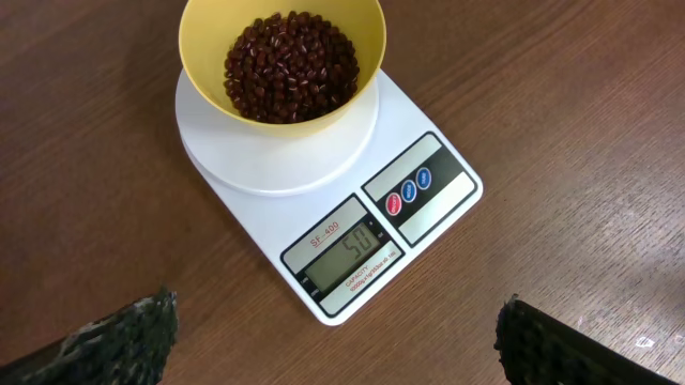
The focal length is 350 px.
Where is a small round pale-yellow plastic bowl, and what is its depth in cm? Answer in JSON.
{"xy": [201, 43], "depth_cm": 21.5}
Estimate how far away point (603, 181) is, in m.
0.270
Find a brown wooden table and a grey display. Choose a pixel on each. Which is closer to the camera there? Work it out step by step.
Brown wooden table: pixel (566, 96), depth ≈ 28.6 cm
Grey display: pixel (348, 248), depth ≈ 23.8 cm
Depths: 23.8 < 28.6
Closer: grey display
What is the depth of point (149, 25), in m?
0.297
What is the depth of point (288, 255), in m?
0.235
